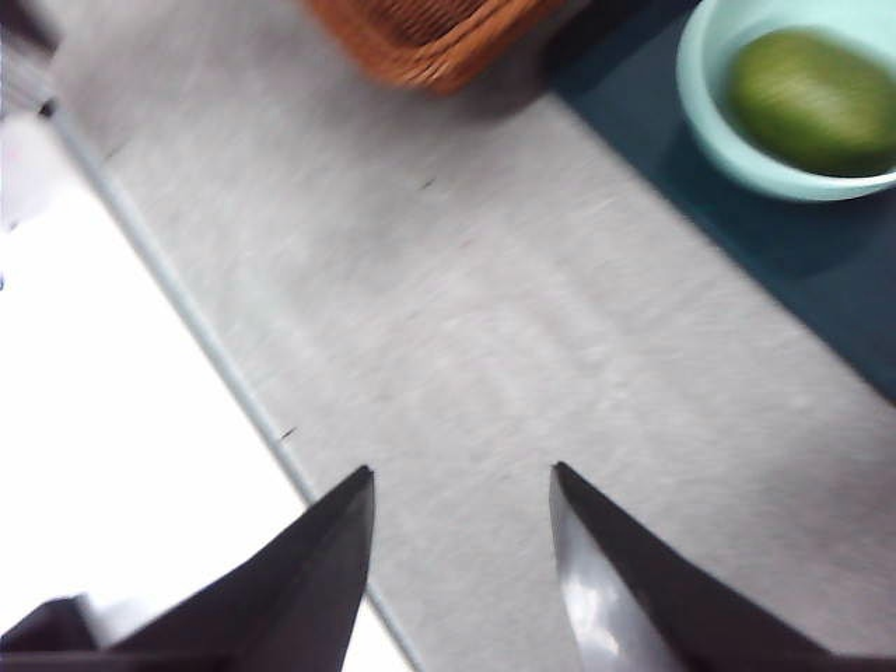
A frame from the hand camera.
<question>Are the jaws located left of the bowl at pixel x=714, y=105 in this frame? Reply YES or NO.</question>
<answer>YES</answer>
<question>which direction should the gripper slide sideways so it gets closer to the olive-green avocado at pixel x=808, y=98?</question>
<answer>right</answer>
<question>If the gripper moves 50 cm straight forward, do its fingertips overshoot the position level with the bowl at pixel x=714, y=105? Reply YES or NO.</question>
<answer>YES</answer>
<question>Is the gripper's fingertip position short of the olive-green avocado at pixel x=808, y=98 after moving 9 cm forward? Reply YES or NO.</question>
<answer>YES</answer>
